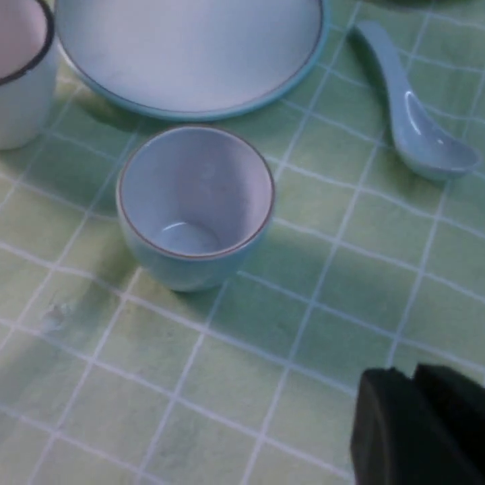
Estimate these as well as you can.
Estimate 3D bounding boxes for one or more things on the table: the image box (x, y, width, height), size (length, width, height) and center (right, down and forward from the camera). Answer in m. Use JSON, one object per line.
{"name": "light blue cup", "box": [116, 125, 159, 167], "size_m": [0.072, 0.070, 0.075], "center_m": [-0.025, -0.008, 0.315]}

